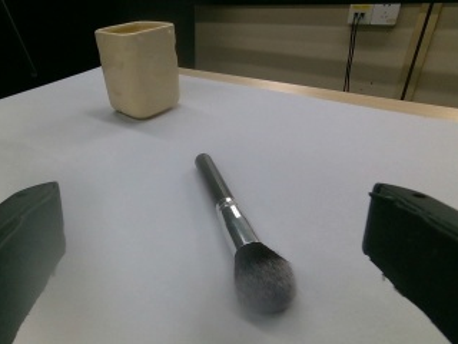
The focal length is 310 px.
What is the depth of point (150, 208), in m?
0.259
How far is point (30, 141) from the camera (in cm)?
39.1
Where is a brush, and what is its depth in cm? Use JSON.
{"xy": [264, 275], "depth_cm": 16.4}
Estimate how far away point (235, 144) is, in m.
0.338
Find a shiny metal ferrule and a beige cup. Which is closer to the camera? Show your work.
Shiny metal ferrule: pixel (241, 232), depth ≈ 20.3 cm
Beige cup: pixel (135, 45), depth ≈ 36.0 cm
Comparison: 20.3 < 36.0
Closer to the camera: shiny metal ferrule
